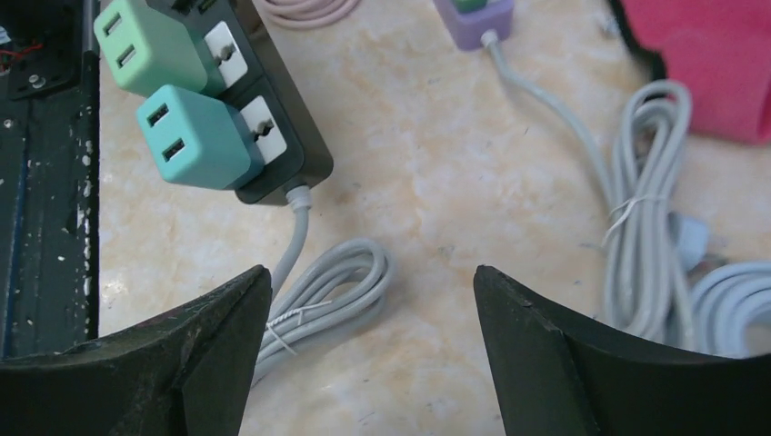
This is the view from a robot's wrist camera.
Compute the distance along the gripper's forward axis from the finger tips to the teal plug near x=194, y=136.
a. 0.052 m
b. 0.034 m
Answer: a.
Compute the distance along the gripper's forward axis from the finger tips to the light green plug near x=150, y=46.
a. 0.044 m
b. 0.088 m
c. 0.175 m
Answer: b.
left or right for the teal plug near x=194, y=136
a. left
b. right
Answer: a.
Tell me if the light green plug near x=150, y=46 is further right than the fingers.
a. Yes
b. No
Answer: b.
